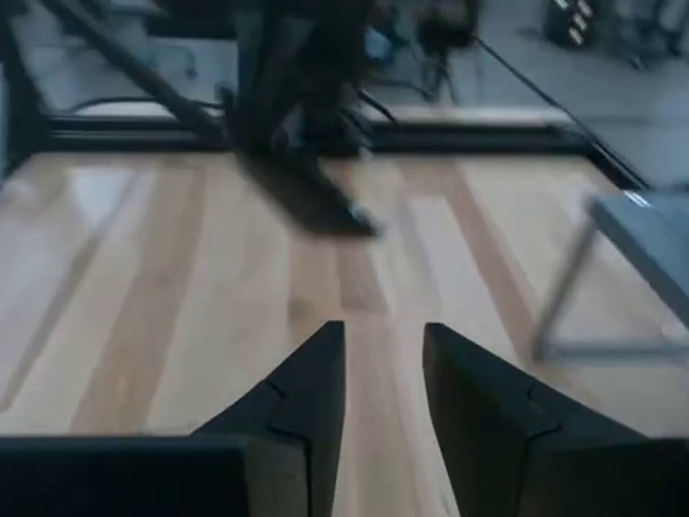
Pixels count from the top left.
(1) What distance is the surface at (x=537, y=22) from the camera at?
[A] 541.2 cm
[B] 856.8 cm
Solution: A
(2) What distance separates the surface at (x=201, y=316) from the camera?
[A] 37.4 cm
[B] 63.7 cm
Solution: A
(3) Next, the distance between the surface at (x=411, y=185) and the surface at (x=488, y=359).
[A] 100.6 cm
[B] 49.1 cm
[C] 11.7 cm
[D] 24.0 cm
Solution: B
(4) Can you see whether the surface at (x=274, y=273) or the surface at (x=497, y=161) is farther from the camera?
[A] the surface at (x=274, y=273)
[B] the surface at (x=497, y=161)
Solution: B
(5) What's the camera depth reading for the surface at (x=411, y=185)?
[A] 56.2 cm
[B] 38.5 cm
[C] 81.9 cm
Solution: A
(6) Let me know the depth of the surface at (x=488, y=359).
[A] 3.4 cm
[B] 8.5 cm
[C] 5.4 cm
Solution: B
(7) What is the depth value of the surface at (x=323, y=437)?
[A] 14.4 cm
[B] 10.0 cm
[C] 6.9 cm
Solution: C
